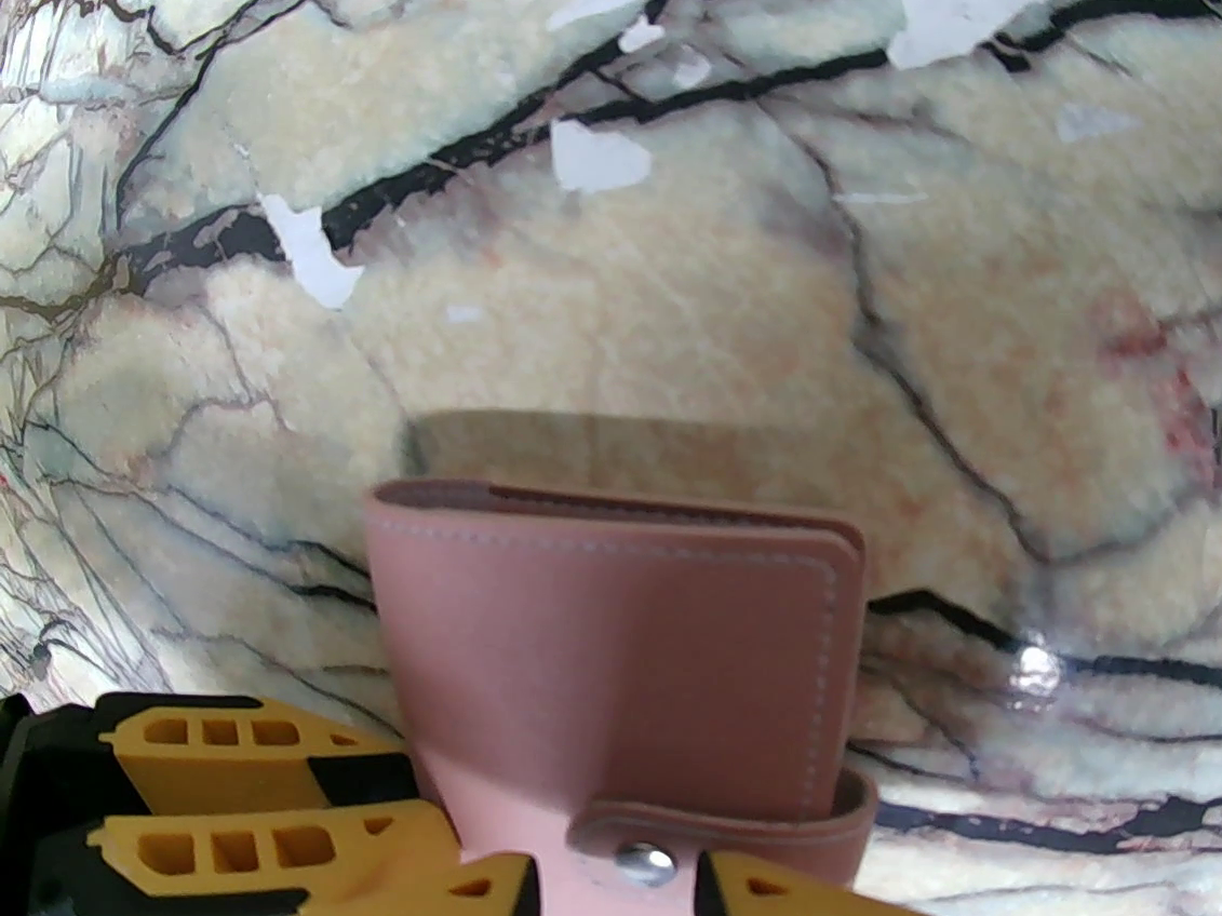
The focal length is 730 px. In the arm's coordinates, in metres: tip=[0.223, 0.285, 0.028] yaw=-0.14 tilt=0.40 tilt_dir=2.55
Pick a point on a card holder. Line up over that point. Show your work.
Card holder: pixel (615, 651)
Going straight down, the gripper lands at: (653, 801)
Offset right in the picture ≈ -0.007 m
Offset up in the picture ≈ 0.022 m
Picture right, in the arm's axes = (cos(yaw), sin(yaw)) = (cos(-0.14), sin(-0.14)) = (0.990, -0.140)
Picture up, in the arm's axes = (-sin(yaw), cos(yaw)) = (0.140, 0.990)
Move = offset right · picture right + offset up · picture up = -0.007 · (0.990, -0.140) + 0.022 · (0.140, 0.990) = (-0.004, 0.023) m
Goal = tip + move = (0.223, 0.285) + (-0.004, 0.023) = (0.219, 0.308) m
Length of the move = √((-0.004)² + 0.023²) = 0.023 m
Lined up to begin with (within 0.02 m)? 0.023 ≥ 0.02, so no
